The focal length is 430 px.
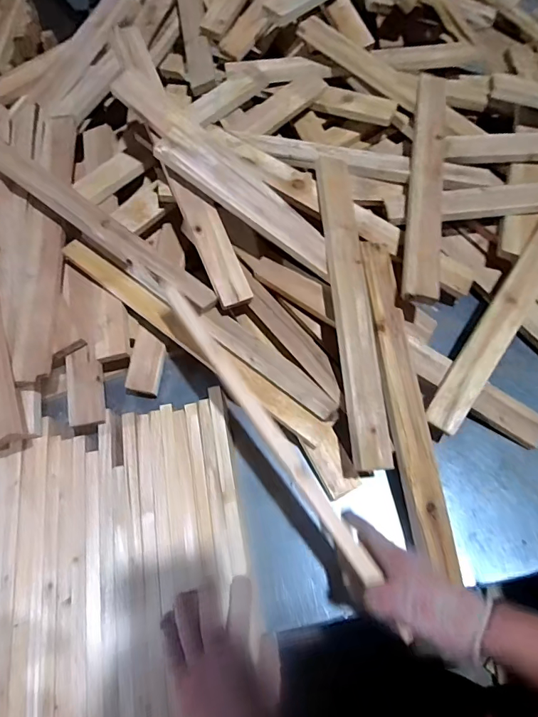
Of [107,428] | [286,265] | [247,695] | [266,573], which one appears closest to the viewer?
[247,695]

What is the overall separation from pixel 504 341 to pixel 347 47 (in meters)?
0.650

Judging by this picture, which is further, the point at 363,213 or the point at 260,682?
the point at 363,213

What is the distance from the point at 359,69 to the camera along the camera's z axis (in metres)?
0.844

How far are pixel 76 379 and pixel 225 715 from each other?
0.474 meters

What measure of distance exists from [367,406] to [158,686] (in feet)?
1.387

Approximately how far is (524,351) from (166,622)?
26.28 inches

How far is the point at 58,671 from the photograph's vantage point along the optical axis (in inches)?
20.17

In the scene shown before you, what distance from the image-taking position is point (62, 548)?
1.886 ft

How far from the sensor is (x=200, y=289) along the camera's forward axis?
658 mm

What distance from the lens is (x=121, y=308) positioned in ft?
2.265

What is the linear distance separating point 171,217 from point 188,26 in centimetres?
47.8

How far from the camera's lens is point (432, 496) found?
1.875ft

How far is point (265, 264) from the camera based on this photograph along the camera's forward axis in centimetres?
71.4

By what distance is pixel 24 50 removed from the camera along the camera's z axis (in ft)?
3.424

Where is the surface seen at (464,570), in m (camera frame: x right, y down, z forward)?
(0.267, 0.290, 0.582)

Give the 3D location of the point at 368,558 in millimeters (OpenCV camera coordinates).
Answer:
(111, 222, 472)

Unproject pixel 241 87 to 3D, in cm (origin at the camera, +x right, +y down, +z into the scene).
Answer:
(-5.2, -51.5, 80.6)

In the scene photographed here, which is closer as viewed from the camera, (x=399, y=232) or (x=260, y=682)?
(x=260, y=682)

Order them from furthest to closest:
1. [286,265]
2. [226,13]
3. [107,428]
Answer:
[226,13] > [286,265] > [107,428]

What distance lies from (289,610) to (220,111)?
2.769ft

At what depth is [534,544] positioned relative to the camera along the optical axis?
0.581 m
